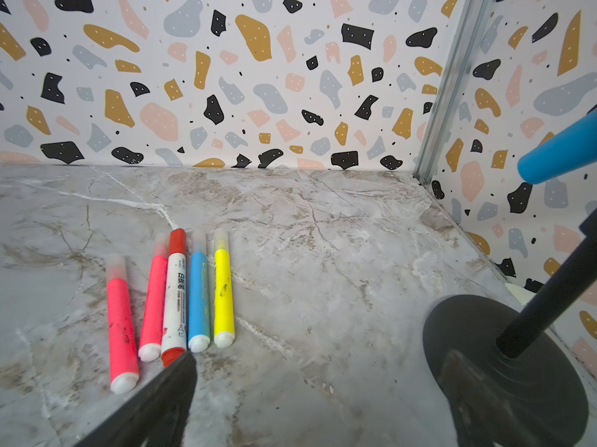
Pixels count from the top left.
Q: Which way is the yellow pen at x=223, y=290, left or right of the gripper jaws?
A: left
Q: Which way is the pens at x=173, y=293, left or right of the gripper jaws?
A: left
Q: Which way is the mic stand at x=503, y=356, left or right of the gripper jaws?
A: right
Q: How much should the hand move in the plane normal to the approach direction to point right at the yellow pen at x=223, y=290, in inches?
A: 3.5 in to the left / 2.6 in down
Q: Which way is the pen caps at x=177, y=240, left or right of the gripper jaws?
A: left
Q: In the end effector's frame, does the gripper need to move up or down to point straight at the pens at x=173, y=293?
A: down
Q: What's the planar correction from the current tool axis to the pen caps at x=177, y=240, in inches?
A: 6.1 in to the left / 1.9 in down
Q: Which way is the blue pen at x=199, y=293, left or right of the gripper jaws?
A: left
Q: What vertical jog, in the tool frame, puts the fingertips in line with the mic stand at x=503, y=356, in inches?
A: 3.4 in down
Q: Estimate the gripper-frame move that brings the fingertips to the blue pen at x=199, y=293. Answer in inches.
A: 4.3 in to the left / 2.5 in down / 4.3 in forward
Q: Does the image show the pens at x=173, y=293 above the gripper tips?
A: yes
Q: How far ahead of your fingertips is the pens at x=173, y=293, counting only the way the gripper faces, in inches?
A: around 4.2 in
